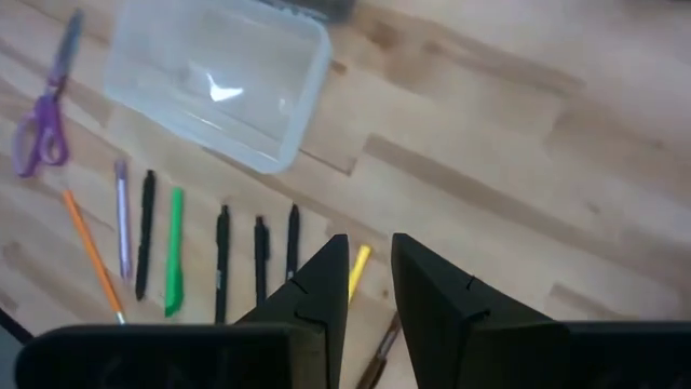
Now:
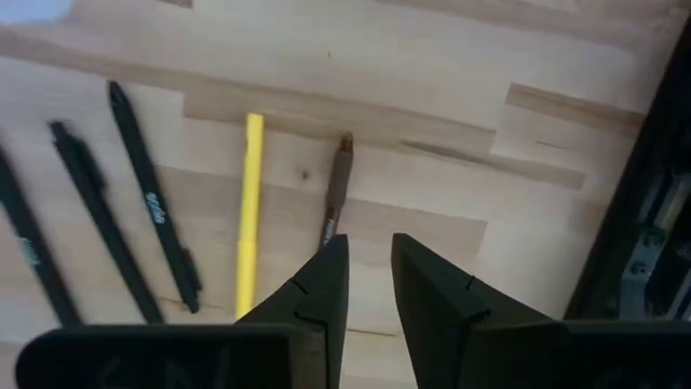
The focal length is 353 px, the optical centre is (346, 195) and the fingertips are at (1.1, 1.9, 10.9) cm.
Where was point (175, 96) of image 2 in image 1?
[323, 221]
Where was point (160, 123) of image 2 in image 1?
[310, 233]
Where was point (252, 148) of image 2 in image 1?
[357, 265]
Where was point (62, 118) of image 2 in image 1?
[263, 214]
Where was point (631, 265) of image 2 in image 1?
out of view
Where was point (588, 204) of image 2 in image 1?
out of view
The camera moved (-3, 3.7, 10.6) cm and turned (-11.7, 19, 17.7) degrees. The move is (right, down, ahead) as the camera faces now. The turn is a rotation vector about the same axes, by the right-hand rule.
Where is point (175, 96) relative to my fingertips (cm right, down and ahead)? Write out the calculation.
In image 1: (323, 221)
Lens distortion: small
With the camera's turn undone = (323, 221) rotated by (11.7, -19, -17.7) degrees = (198, 174)
Parallax in y = 174 - 96 = 78 px
Pixels from centre = 174 - 195 = -21 px
Depth = (focal length * move down - pixels from centre * move ahead) / parallax = (353 * 3.7 - (-21) * 10.6) / 78 = (1306.1 - (-222.6)) / 78 = 1528.7 / 78 = 19.6 cm
Right of the camera = (x - centre x) * depth / focal length = (175 - 346) * 19.6 / 353 = -9.5 cm
Down from the camera = (y - centre y) * depth / focal length = (96 - 195) * 19.6 / 353 = -5.5 cm
From the fingertips = (right, down, depth) - fingertips = (-9.5, -5.5, 19.6) - (1.1, 1.9, 10.9) = (-10.6, -7.4, 8.7) cm
Is that point where the fingertips would close? no
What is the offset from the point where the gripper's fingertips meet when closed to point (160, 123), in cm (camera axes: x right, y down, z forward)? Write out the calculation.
In image 1: (310, 233)
Lens distortion: small
With the camera's turn undone = (310, 233) rotated by (11.7, -19, -17.7) degrees = (188, 191)
Parallax in y = 191 - 123 = 68 px
Pixels from centre = 191 - 195 = -4 px
Depth = (focal length * move down - pixels from centre * move ahead) / parallax = (353 * 3.7 - (-4) * 10.6) / 68 = (1306.1 - (-42.4)) / 68 = 1348.5 / 68 = 19.8 cm
Right of the camera = (x - centre x) * depth / focal length = (160 - 346) * 19.8 / 353 = -10.4 cm
Down from the camera = (y - centre y) * depth / focal length = (123 - 195) * 19.8 / 353 = -4.0 cm
From the fingertips = (right, down, depth) - fingertips = (-10.4, -4.0, 19.8) - (1.1, 1.9, 10.9) = (-11.5, -5.9, 8.9) cm
Is that point where the fingertips would close? no
